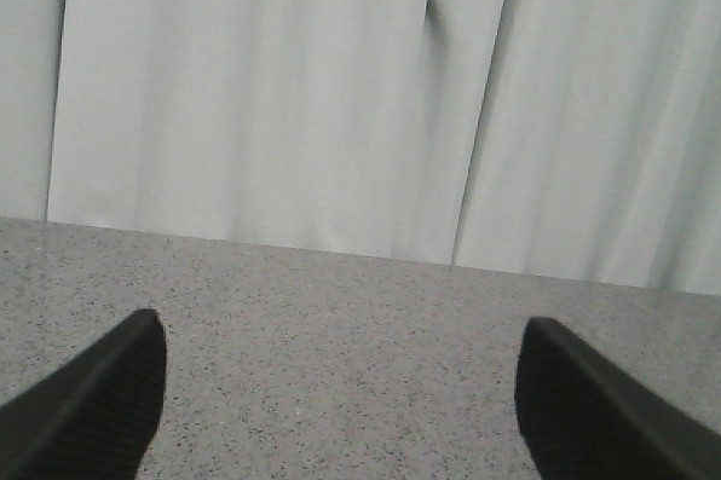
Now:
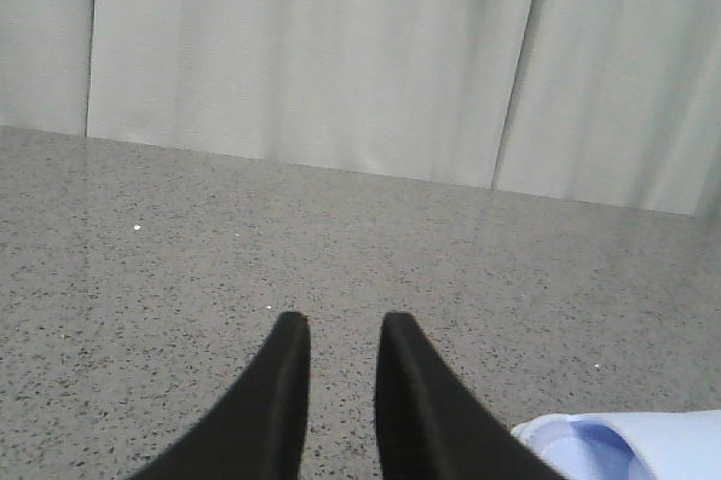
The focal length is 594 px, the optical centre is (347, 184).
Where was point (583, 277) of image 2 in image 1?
hidden
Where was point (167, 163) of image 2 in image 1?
[127, 250]
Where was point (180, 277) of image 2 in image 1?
hidden
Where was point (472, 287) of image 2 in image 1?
[427, 385]
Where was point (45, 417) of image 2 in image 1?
out of view
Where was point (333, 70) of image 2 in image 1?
[295, 153]
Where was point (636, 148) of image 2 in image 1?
[589, 222]
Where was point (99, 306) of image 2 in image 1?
hidden
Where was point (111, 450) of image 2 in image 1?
out of view
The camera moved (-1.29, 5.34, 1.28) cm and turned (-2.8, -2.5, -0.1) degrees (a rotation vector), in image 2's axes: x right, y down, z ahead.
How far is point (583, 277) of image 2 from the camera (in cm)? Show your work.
In image 1: hidden, so can't triangulate
Depth ≈ 49.5 cm
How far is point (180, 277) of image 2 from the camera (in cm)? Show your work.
In image 1: hidden, so can't triangulate
Depth ≈ 38.5 cm
